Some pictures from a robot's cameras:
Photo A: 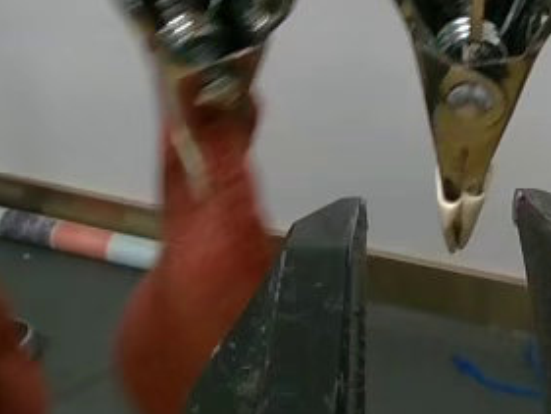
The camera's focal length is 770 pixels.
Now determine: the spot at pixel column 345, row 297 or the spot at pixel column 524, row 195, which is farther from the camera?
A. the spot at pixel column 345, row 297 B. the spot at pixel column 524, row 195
B
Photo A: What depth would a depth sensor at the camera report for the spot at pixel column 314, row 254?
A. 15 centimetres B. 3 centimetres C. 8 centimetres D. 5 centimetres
C
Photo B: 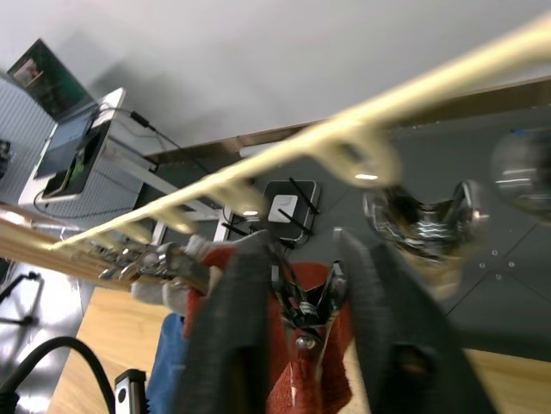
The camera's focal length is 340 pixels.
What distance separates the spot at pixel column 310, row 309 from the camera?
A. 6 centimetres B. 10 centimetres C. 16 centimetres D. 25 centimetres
B
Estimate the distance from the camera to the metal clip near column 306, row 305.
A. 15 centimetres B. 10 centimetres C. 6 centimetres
B
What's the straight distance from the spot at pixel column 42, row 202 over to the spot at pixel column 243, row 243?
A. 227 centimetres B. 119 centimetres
B
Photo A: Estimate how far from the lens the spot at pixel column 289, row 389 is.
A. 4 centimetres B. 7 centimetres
B
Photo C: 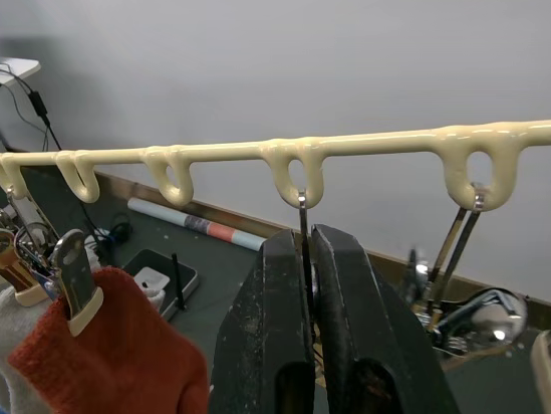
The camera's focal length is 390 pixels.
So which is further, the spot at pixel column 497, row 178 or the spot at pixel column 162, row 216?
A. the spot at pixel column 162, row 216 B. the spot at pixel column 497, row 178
A
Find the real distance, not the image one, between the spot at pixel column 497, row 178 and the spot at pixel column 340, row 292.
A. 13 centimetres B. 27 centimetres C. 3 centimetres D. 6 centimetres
D
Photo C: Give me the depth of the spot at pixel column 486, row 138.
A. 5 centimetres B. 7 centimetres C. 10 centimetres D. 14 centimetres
C
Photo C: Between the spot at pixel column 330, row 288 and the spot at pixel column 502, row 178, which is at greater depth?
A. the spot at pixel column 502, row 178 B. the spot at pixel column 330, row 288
A
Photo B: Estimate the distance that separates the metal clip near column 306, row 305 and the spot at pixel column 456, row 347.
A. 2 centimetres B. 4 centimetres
B
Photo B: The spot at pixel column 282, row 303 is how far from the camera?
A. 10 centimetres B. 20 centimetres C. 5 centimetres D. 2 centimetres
A
